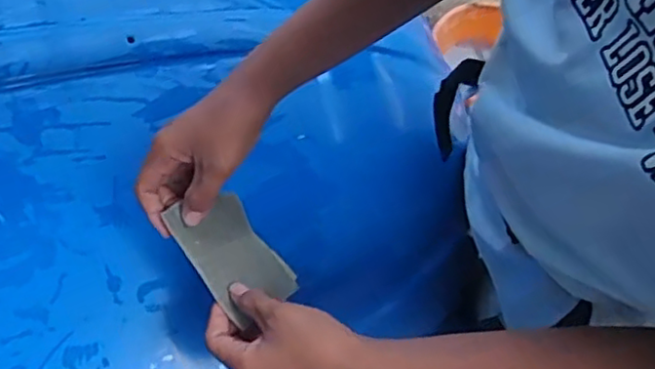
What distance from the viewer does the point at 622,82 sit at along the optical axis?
31.1 cm

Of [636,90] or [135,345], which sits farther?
[135,345]

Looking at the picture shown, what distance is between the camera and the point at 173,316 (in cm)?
60.5

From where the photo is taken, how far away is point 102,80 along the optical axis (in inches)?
25.03

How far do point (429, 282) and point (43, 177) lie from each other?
0.44m

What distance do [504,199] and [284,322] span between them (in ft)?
0.61

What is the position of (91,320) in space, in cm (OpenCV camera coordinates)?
(-20.9, 12.0, 57.8)

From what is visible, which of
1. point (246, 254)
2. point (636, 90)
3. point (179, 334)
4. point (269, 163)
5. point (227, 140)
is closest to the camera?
point (636, 90)

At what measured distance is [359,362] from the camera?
46.0 centimetres

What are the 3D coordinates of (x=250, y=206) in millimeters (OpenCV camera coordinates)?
(-77, 22, 646)

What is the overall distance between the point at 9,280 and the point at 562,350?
0.45 m

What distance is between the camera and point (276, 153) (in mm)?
683

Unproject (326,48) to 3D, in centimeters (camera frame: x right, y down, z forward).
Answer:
(-0.1, -10.6, 50.7)

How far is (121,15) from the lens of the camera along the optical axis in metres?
0.66

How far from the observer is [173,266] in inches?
24.18

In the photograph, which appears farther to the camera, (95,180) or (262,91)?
(95,180)

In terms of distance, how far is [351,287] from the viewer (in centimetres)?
69.0

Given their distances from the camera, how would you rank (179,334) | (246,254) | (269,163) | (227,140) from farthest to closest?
(269,163), (179,334), (246,254), (227,140)

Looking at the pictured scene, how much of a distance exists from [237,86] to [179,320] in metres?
0.24

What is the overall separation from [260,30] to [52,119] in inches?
9.50

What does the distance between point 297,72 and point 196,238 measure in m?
0.15

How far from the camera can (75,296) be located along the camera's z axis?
1.895 feet
